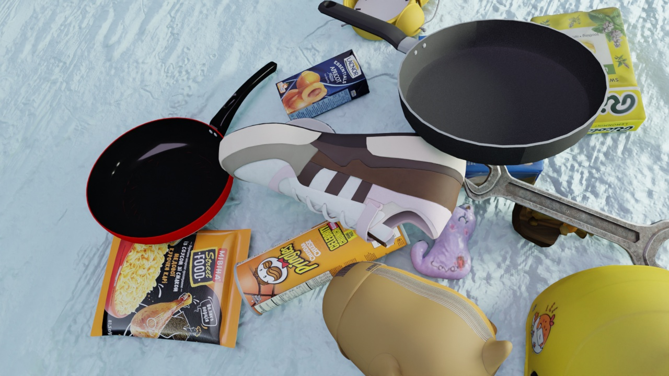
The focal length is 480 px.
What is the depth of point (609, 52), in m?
0.619
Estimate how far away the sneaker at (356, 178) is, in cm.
55.8
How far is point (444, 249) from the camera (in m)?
0.592
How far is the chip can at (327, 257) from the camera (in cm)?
61.9
